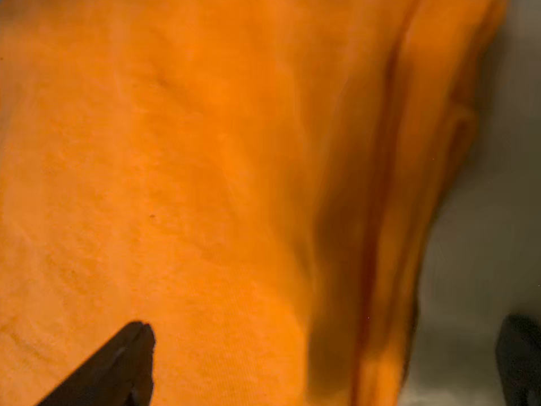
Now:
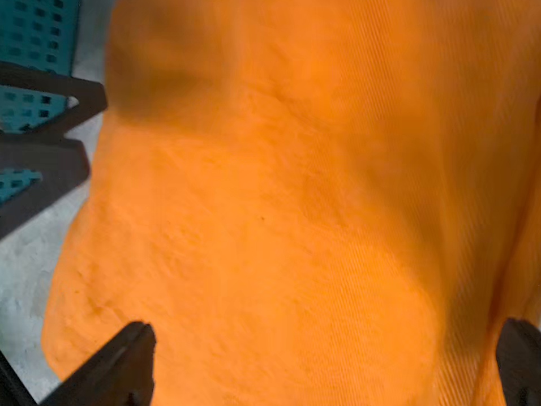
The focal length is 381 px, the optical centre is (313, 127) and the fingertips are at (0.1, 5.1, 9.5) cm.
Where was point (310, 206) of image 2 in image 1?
[199, 197]
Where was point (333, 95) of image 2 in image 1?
[214, 76]
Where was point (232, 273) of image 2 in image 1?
[127, 279]
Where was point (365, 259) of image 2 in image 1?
[254, 247]
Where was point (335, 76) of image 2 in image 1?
[216, 56]
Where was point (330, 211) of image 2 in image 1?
[218, 200]
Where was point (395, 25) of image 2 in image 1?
out of view
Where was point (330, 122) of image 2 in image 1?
[213, 105]
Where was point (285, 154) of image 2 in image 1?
[172, 144]
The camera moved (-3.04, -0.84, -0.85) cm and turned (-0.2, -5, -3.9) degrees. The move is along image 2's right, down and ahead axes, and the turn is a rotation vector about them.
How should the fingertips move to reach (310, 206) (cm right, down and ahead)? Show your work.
In image 1: (199, 197)
Lens distortion: small
With the camera's turn undone = (199, 197) rotated by (0.2, 5, 3.9) degrees = (230, 187)
Disparity in x = 230 - 310 = -80 px
Pixels from centre = 230 - 313 = -83 px
Depth = (focal length * move right - pixels from centre * move ahead) / disparity = (381 * (-3.04) - (-83) * (-0.85)) / (-80) = (-1158.24 - 70.55) / (-80) = -1228.79 / (-80) = 15.4 cm
Right of the camera ~ -0.1 cm
Down from the camera ~ 3.0 cm
Offset = (right, down, depth) - fingertips = (-0.1, 3.0, 15.4) - (0.1, 5.1, 9.5) = (-0.2, -2.1, 5.9) cm
Between the fingers? no
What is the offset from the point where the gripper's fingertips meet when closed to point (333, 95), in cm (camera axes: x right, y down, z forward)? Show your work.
In image 1: (214, 76)
Lens distortion: small
With the camera's turn undone = (214, 76) rotated by (0.2, 5, 3.9) degrees = (252, 70)
Disparity in x = 252 - 333 = -81 px
Pixels from centre = 252 - 313 = -61 px
Depth = (focal length * move right - pixels from centre * move ahead) / disparity = (381 * (-3.04) - (-61) * (-0.85)) / (-81) = (-1158.24 - 51.85) / (-81) = -1210.09 / (-81) = 14.9 cm
Right of the camera = (x - centre x) * depth / focal length = (333 - 313) * 14.9 / 381 = 0.8 cm
Down from the camera = (y - centre y) * depth / focal length = (95 - 127) * 14.9 / 381 = -1.3 cm
Offset = (right, down, depth) - fingertips = (0.8, -1.3, 14.9) - (0.1, 5.1, 9.5) = (0.7, -6.4, 5.4) cm
Between the fingers? no
